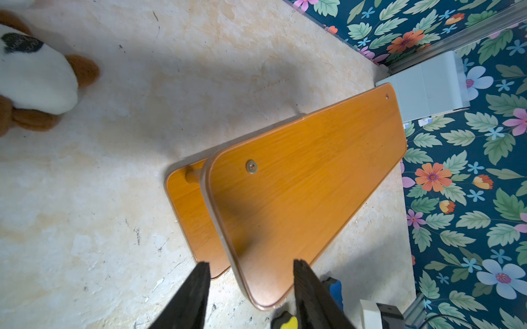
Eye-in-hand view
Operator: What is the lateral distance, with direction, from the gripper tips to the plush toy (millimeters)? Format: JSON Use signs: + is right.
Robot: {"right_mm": -169}
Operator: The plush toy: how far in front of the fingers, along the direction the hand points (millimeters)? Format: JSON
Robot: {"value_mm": 98}
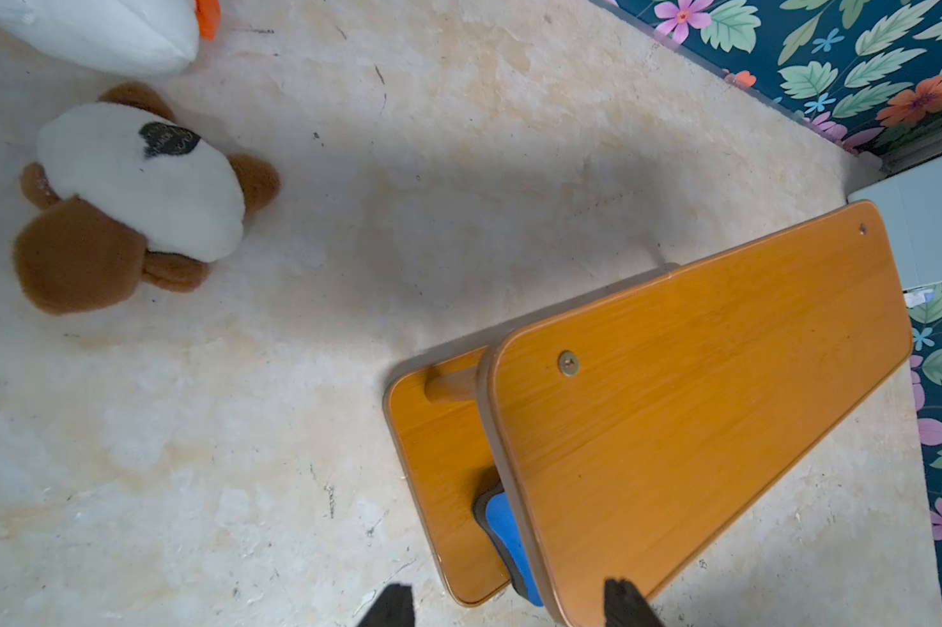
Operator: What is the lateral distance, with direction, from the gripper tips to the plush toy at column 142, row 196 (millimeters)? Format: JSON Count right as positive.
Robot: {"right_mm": -158}
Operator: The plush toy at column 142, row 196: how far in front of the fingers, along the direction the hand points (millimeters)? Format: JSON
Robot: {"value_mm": 128}
